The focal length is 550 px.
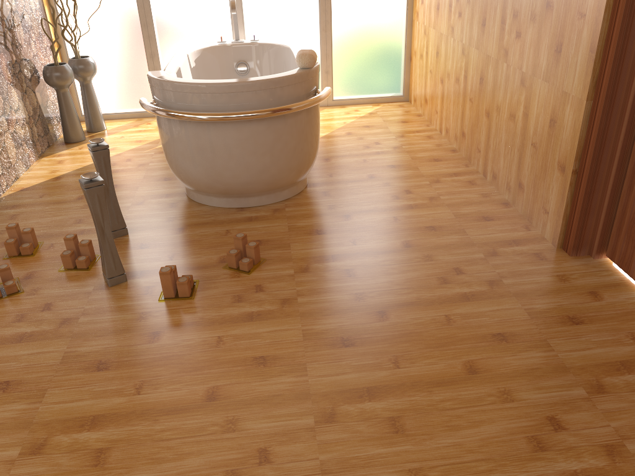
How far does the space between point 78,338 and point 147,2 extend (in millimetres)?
3045

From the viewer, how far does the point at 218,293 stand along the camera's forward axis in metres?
2.21

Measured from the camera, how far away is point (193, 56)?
3812 mm

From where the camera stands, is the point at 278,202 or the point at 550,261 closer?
the point at 550,261

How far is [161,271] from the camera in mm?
2142

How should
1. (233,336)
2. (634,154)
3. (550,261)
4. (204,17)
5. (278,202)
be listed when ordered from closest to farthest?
(233,336) → (634,154) → (550,261) → (278,202) → (204,17)

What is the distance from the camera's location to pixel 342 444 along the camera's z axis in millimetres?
1535

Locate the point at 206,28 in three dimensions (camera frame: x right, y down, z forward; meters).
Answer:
(-0.87, -1.64, 4.29)

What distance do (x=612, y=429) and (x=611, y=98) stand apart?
120 cm

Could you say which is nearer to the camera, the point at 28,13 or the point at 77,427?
the point at 77,427

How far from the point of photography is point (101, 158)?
248 centimetres

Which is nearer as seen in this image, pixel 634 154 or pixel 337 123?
pixel 634 154

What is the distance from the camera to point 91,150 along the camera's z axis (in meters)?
2.45

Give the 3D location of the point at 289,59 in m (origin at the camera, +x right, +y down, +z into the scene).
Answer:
(-0.19, -1.24, 3.82)

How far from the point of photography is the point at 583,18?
6.87 ft

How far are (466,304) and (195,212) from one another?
4.92 feet

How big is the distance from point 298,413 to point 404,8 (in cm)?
369

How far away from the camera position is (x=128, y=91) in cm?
445

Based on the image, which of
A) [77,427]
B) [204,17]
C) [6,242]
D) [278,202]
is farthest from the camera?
[204,17]

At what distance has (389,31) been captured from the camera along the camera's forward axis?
4.45 metres

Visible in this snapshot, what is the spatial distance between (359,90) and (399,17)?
2.13 feet

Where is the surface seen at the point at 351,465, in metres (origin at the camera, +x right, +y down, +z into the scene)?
(0.09, 0.61, 1.47)

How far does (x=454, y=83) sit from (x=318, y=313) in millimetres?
2151
